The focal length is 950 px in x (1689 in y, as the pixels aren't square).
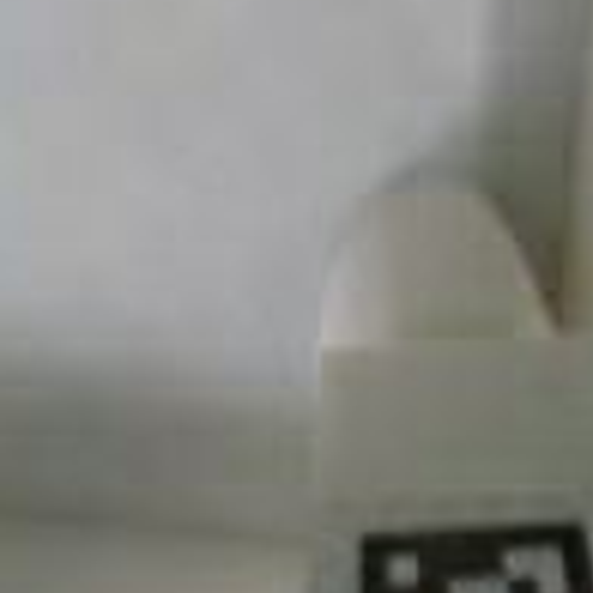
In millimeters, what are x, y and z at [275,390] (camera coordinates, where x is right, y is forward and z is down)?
(-3, 145, 8)

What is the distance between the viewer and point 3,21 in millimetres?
133

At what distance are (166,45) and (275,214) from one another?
0.064ft

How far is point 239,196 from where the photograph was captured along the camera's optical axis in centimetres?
13.8

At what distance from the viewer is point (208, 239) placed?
140 mm

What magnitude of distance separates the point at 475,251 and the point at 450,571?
0.133 feet

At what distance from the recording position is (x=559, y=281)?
0.142 m

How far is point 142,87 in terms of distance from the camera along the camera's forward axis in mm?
135

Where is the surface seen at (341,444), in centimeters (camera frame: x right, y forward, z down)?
(0.4, 9.1, 0.8)

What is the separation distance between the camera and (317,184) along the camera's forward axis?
138 mm

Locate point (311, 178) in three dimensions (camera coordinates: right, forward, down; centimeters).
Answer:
(0.2, 13.8, -0.9)

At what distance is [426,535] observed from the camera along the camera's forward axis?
8.3 cm

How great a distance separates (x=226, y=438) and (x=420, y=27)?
0.045 m

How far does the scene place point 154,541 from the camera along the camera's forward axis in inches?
5.80

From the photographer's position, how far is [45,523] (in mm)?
147

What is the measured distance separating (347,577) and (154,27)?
67 millimetres

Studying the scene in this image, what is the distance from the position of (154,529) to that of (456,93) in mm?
59

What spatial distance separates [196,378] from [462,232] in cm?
4.3
